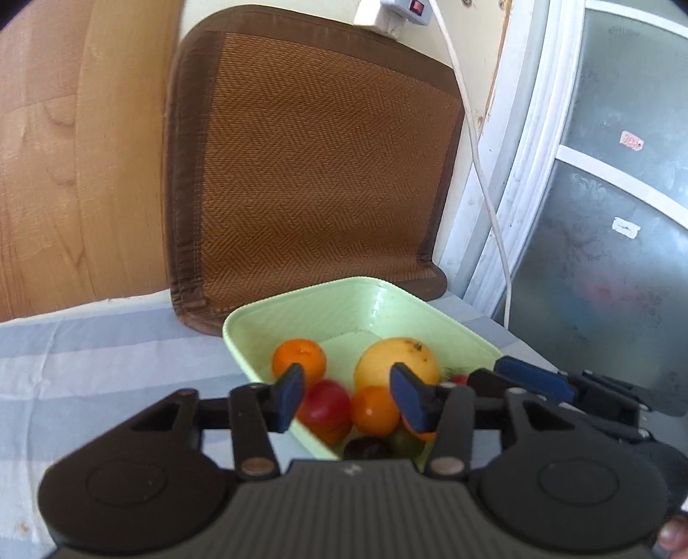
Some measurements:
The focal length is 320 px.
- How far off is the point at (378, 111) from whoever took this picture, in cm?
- From the lens, the point at (378, 111) is about 31.6 cm away.
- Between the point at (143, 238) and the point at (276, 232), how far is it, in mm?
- The estimated distance from the point at (143, 238) to the point at (276, 232) is 146 mm.
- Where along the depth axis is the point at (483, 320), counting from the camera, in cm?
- In camera coordinates, the point at (483, 320) has a depth of 40.2 cm.
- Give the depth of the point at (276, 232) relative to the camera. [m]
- The point at (276, 232) lies at roughly 0.340 m from the camera.
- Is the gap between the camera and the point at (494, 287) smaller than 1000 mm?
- yes
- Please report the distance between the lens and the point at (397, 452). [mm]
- Relative to the camera, the point at (397, 452) sits at a depth of 174 mm.
